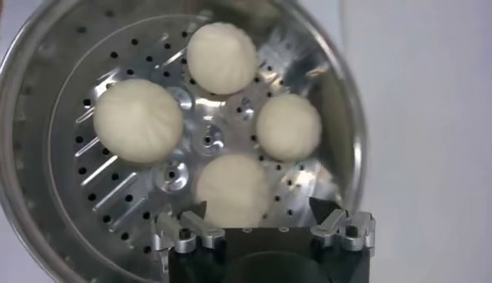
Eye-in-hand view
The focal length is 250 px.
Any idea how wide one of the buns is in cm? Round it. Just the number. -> 7
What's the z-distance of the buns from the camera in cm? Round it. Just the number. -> 25
